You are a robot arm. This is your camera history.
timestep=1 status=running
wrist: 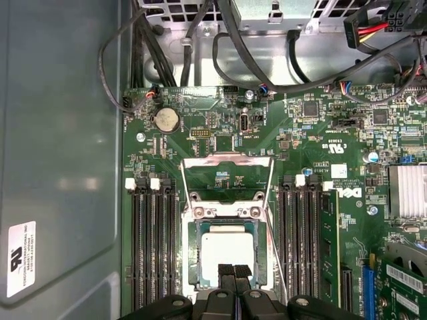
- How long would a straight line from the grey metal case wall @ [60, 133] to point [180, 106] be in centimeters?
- about 10.7 cm
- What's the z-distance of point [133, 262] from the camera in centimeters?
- about 22.1 cm
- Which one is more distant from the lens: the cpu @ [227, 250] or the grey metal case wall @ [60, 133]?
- the cpu
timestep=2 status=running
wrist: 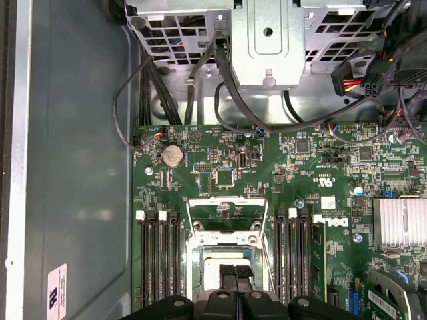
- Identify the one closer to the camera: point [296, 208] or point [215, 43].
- point [215, 43]
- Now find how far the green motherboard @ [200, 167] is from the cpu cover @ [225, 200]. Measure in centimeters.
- about 3.9 cm
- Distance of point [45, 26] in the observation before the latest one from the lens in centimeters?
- about 13.2 cm
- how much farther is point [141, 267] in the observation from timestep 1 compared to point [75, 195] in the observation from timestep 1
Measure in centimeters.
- about 6.1 cm
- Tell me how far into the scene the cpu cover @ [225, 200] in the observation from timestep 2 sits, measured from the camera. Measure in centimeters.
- about 24.9 cm
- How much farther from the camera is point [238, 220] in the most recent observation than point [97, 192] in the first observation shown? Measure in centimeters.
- 5.7 cm
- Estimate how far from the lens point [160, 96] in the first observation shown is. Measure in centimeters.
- about 22.6 cm
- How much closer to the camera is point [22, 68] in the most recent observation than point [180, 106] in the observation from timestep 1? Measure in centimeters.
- 12.1 cm
